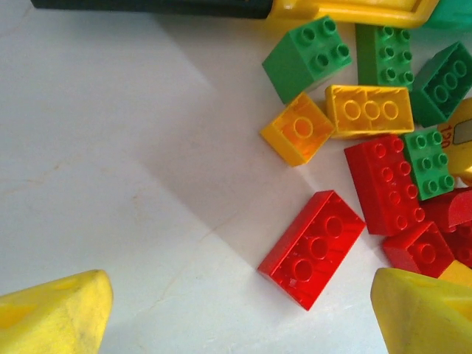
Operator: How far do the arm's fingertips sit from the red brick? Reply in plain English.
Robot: 8.5 centimeters in a straight line.
